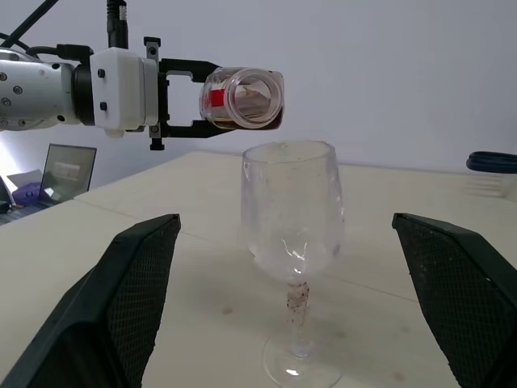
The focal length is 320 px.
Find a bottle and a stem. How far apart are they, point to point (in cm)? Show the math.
Bottle: at (241, 97), depth: about 22.2 cm
Stem: at (299, 291), depth: about 23.6 cm
Gap across the image: about 14.6 cm
Depth gap = 23.6 - 22.2 = 1.4 cm
Straight-line distance = sqrt(gap across the image^2 + depth gap^2) = sqrt(14.6^2 + 1.4^2) = 14.7 cm
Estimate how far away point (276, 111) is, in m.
0.232
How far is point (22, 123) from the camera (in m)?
0.240
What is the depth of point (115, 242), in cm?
7.5
